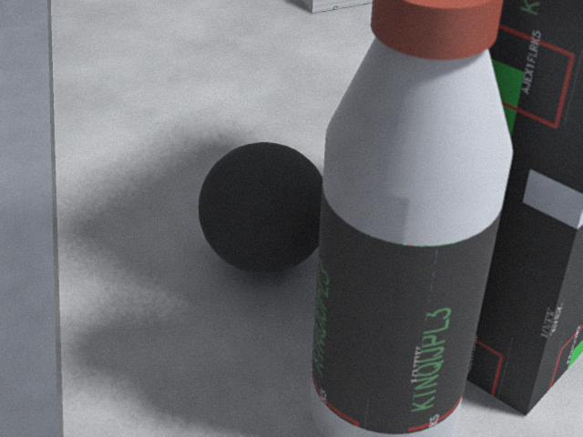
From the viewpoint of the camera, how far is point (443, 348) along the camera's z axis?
0.277 meters

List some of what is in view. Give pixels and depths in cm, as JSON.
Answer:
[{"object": "ball", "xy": [261, 208], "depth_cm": 33.9}]

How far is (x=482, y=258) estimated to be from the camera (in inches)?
10.35

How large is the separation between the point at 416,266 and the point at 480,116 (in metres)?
0.042

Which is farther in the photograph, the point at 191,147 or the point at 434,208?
the point at 191,147

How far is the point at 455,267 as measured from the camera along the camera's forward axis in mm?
257

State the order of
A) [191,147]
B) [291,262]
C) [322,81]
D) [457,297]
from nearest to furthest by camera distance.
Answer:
[457,297] → [291,262] → [191,147] → [322,81]

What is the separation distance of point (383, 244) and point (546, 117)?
5.5cm

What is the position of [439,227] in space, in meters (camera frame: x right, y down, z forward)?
(0.037, 0.002, 0.246)

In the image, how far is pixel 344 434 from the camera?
0.305m

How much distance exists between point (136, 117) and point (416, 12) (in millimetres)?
249

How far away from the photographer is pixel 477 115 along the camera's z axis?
23.7 cm

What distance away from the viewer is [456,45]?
22.4cm

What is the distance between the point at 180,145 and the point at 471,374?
171 millimetres

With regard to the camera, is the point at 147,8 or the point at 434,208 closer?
the point at 434,208

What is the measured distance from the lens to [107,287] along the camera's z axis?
1.195 feet

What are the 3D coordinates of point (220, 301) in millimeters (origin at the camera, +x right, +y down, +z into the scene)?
(-25, 30, 360)

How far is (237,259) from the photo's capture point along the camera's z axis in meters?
0.351
